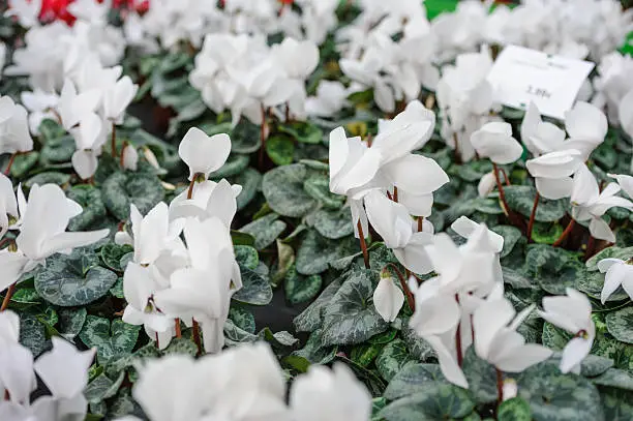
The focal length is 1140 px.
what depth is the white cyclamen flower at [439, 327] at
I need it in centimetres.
68 centimetres
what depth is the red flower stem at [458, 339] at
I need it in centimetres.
70 centimetres
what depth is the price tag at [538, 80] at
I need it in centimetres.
108 centimetres
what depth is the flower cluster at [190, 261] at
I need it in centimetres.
72 centimetres
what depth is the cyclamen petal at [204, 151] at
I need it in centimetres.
81 centimetres
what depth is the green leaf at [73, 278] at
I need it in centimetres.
86 centimetres
